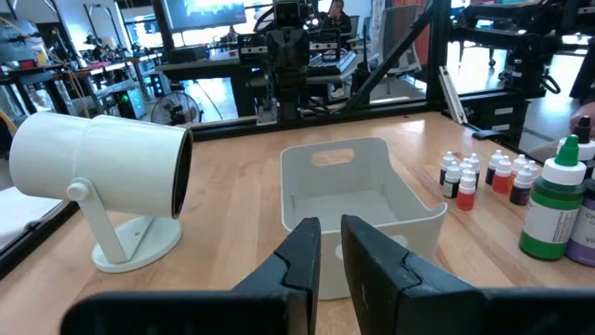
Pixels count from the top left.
From the camera's view, the hand is located, with respect to the green cap at (567, 159), on the left.
Direction to move the gripper sideways, away from the green-tipped bottle: left.
